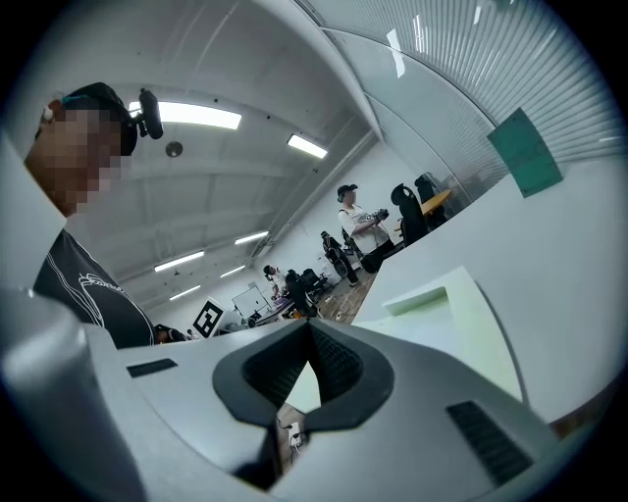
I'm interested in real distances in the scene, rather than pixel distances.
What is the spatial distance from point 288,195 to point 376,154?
3.197 meters

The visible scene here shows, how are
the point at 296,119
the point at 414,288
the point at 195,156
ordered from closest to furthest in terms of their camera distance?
the point at 414,288, the point at 195,156, the point at 296,119

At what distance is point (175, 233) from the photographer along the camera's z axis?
3.260 meters

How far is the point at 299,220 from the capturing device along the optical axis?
18.675 feet

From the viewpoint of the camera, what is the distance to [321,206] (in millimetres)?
5094

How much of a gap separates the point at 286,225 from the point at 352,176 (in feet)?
9.654

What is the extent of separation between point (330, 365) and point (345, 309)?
3033 mm

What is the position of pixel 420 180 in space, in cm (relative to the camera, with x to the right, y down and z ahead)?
(244.7, -154.4, 276.3)

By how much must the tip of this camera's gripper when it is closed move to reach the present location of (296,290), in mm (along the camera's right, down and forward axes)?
(-272, 692, 2463)

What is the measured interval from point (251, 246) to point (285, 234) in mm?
1628

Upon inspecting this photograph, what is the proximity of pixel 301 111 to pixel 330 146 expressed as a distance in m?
1.207

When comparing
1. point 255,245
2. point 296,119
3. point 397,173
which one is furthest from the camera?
point 255,245

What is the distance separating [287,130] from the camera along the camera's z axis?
2.957 metres

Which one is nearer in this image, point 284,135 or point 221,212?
point 284,135

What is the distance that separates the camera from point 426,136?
1.161 metres

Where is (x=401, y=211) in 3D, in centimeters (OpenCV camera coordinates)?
(86.9, -36.6, 129.7)

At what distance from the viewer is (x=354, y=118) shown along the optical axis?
9.604 feet

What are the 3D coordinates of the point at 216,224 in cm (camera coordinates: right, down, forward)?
(-302.5, -78.1, 417.1)

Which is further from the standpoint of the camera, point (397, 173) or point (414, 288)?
point (397, 173)

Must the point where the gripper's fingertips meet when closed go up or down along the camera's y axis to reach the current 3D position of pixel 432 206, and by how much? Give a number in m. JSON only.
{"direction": "up", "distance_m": 0.610}

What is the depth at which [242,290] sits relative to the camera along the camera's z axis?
19.110 feet

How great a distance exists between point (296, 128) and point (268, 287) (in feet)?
19.060

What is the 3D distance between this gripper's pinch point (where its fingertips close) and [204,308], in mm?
209

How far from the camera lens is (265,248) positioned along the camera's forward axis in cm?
630.1

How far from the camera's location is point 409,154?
7.543 feet

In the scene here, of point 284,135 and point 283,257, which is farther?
point 283,257

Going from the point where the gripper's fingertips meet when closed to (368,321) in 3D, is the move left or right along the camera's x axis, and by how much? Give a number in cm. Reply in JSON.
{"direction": "right", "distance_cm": 20.9}
